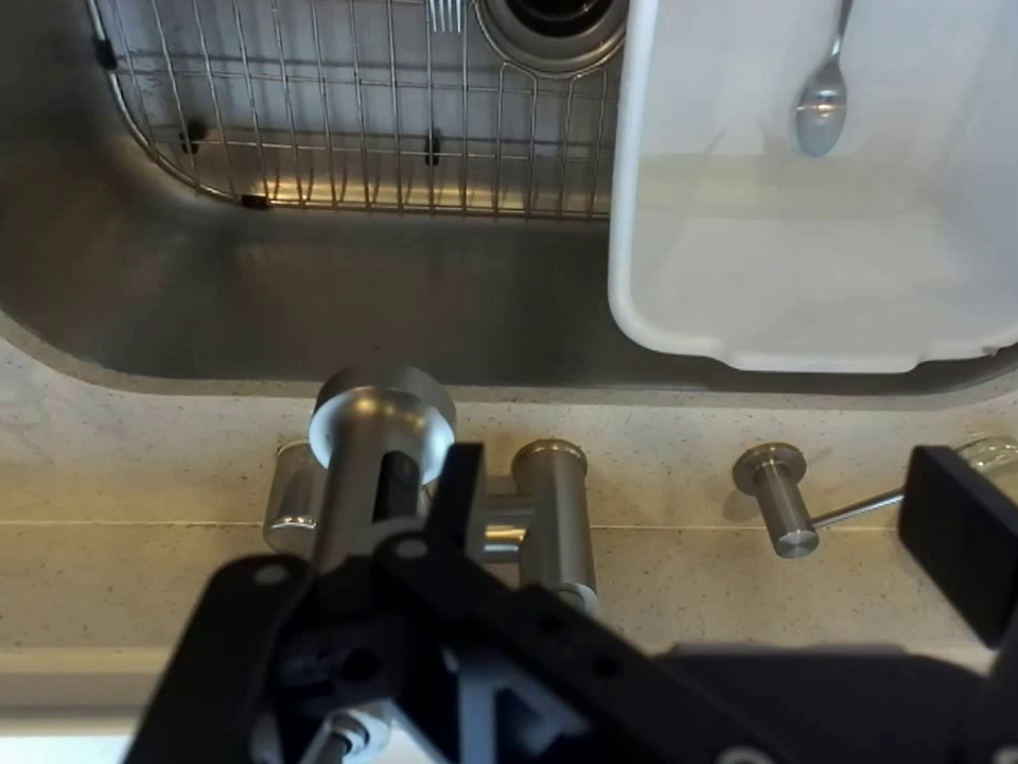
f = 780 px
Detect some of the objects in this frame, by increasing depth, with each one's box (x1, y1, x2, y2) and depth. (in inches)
metal cylinder: [511, 439, 597, 612], 18.9 in
metal cylinder: [262, 440, 323, 558], 19.3 in
metal cylinder: [733, 442, 819, 558], 21.8 in
metal spoon: [795, 0, 853, 157], 23.5 in
metal sink rack: [89, 0, 619, 221], 24.1 in

